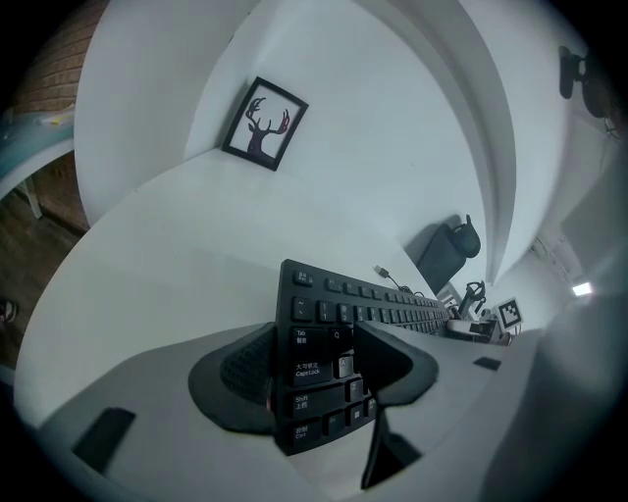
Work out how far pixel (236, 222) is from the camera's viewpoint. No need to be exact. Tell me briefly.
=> Approximately 0.17 meters.
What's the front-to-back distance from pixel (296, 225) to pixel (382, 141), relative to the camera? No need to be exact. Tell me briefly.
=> Estimated 0.15 meters.
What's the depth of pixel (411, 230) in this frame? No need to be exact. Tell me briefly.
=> About 0.69 meters.
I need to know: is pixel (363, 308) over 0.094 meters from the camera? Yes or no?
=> yes
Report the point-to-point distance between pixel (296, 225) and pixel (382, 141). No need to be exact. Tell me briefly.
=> Straight line: 0.42 meters.
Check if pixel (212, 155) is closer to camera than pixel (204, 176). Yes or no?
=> no
